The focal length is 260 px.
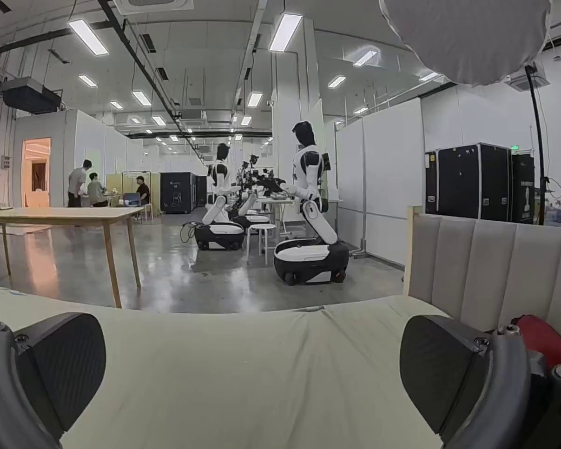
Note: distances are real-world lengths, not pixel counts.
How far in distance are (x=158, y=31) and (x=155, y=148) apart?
353.1cm

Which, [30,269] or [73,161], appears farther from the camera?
[73,161]

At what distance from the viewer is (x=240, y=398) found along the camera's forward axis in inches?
19.85

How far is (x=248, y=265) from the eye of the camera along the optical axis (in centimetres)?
309.3

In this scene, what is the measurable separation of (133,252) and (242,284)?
106.8cm

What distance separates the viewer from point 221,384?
548 mm

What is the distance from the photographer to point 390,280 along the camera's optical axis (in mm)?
2444

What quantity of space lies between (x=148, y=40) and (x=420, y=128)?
714.4cm

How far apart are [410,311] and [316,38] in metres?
7.315

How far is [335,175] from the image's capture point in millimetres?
4141

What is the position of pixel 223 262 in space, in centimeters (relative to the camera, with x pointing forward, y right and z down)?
(322.4, -69.8, 48.1)

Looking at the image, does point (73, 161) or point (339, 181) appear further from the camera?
point (73, 161)

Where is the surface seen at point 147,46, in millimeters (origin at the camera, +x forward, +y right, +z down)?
(5612, -3702, -4981)

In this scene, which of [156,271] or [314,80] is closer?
[156,271]

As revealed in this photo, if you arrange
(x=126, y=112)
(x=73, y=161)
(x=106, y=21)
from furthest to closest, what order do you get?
(x=126, y=112) → (x=73, y=161) → (x=106, y=21)

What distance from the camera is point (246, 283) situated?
8.308 ft

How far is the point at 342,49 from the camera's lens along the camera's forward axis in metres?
6.289

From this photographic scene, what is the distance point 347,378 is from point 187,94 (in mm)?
9305

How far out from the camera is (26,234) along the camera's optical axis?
3927 mm

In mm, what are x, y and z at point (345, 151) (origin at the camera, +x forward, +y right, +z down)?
(3654, 951, -1038)

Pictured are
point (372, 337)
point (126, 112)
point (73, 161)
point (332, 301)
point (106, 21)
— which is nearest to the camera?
point (372, 337)

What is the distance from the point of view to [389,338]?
28.84 inches

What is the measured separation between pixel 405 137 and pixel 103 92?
870.0 centimetres
